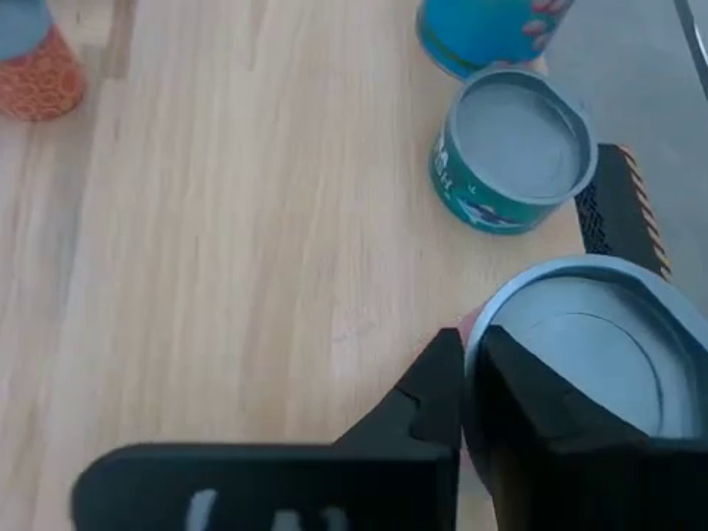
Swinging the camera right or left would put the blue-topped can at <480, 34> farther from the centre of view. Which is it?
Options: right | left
left
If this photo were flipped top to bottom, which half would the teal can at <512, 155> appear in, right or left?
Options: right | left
right
